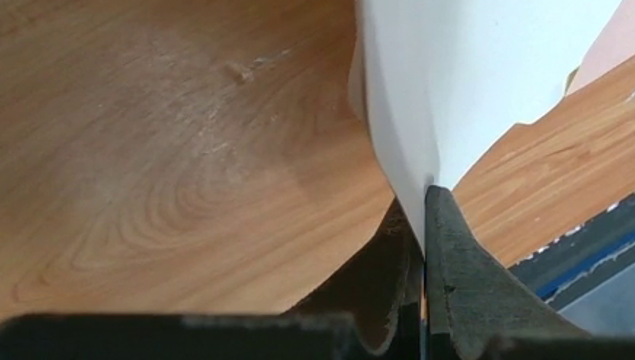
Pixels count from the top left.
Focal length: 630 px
<question>Tell me whether pixel (x=408, y=38) is closer to the camera than pixel (x=185, y=245).
A. Yes
B. No</question>
<answer>A.</answer>
<question>Measure the straight-line distance from the table @ (x=66, y=60) to pixel (x=45, y=146).
A. 2.0 cm
B. 3.4 cm</question>
<answer>A.</answer>
<question>Measure how far pixel (x=185, y=245) and pixel (x=163, y=273) are from each other.</question>
<answer>1.1 cm</answer>
